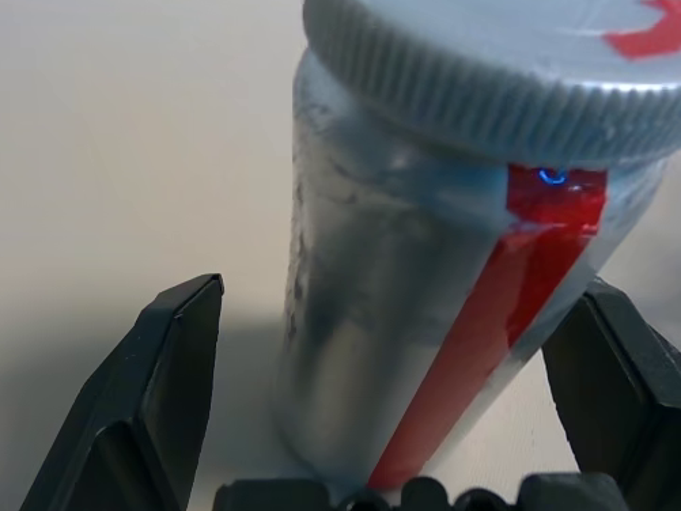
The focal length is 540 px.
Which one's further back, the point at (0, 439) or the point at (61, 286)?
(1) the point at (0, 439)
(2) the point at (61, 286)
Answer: 2
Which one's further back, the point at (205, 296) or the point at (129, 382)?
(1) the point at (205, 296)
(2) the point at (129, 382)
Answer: 1
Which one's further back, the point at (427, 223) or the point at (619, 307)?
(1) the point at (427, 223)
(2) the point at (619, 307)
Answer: 2
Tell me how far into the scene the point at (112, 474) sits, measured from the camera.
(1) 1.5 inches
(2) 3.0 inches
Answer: 2
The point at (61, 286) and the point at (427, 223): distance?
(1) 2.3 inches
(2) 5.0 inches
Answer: 2
